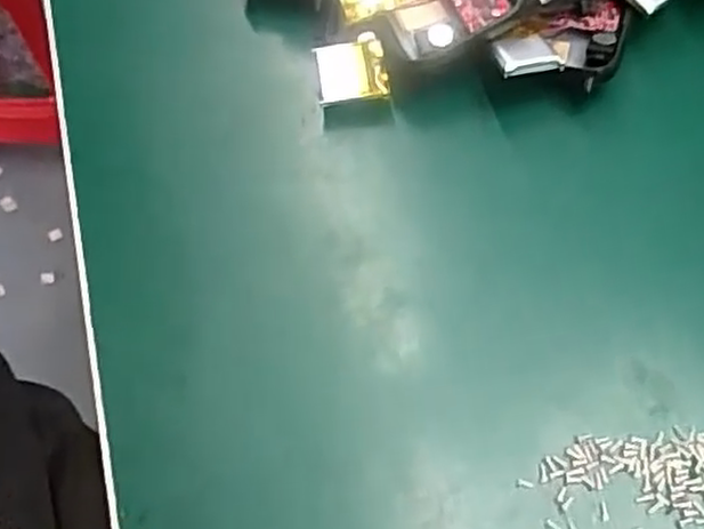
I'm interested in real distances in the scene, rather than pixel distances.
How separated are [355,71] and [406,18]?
2.3cm

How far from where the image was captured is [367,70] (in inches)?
9.74

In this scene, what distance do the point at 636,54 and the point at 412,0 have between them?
0.072 m

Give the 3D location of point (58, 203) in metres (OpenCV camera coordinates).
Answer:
(-0.370, -0.080, 1.045)

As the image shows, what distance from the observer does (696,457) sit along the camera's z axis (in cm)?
20.4

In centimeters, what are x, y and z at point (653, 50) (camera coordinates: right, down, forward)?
(9.6, -6.8, 24.9)

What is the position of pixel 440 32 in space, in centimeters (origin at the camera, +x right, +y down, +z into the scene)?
(2.7, -7.1, 24.2)

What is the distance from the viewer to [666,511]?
201mm

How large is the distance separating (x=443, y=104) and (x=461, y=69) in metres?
0.013

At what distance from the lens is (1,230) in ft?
3.482

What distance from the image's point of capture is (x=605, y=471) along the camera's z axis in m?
0.205

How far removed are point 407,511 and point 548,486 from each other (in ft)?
0.116

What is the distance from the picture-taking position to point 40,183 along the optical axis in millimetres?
1043

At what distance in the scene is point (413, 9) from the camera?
0.807 feet

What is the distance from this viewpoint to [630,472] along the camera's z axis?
205 mm

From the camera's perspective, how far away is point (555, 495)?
0.204 meters
